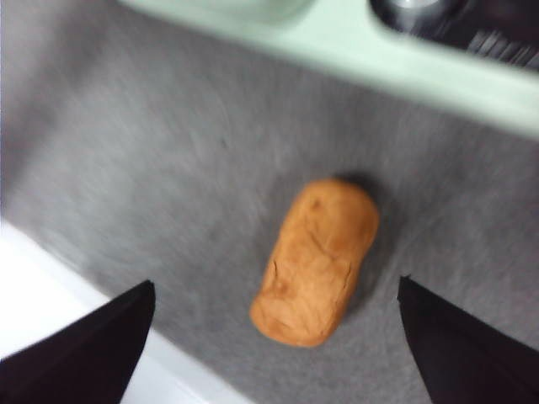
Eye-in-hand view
Measured across, the potato located at column 316, row 262 comes to 4.4 cm.
A ruler laid along the potato located at column 316, row 262 would read about 9.1 cm.
